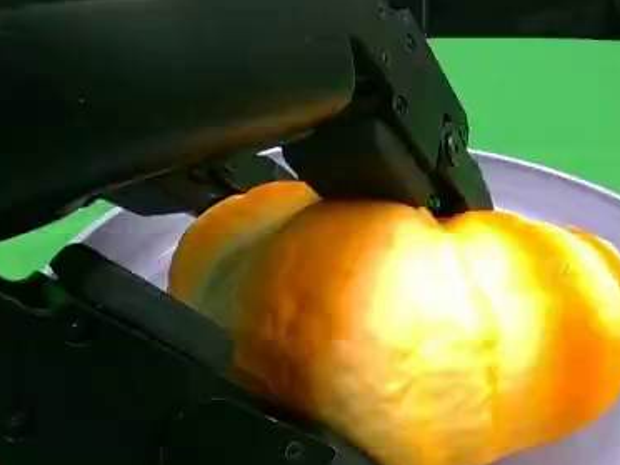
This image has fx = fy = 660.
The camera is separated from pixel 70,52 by 6.2 centimeters.
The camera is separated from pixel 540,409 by 11.5 centimeters.
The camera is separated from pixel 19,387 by 8.0 centimeters.
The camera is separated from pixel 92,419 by 8.3 centimeters.
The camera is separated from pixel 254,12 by 7.7 centimeters.
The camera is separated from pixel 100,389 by 8.3 centimeters.
